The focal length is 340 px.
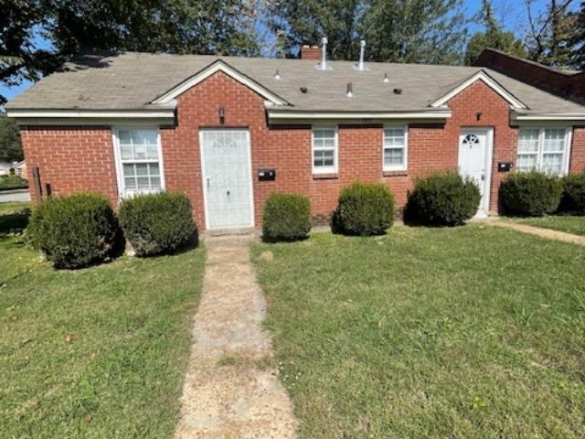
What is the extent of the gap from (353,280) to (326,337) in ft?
5.92

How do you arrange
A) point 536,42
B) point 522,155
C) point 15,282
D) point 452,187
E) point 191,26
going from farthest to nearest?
1. point 536,42
2. point 191,26
3. point 522,155
4. point 452,187
5. point 15,282

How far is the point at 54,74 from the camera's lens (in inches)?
348

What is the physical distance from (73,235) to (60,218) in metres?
0.37

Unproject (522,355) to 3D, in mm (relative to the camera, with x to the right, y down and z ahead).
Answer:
(2126, 1255, 3186)

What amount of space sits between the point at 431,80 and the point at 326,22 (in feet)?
43.2

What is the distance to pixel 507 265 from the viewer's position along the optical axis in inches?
224

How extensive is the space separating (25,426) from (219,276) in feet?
11.1

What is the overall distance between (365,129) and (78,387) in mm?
8083

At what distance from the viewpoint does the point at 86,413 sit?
8.60ft

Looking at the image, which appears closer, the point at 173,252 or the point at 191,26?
the point at 173,252

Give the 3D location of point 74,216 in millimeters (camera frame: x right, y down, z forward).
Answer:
(-3920, -58, 6195)

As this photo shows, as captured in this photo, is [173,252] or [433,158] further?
[433,158]

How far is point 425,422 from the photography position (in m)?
2.43

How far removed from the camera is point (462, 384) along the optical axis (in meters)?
2.81

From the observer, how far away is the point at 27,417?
2613 millimetres

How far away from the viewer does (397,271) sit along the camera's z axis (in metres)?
5.65

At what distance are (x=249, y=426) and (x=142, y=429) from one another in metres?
0.75

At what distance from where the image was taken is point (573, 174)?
10125mm

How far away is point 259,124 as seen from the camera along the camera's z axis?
8.36m

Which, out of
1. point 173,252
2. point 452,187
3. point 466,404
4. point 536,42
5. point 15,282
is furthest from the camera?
point 536,42

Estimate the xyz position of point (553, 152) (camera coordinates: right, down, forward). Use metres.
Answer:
(7.96, -2.05, 10.51)

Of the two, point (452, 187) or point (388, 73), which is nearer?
point (452, 187)
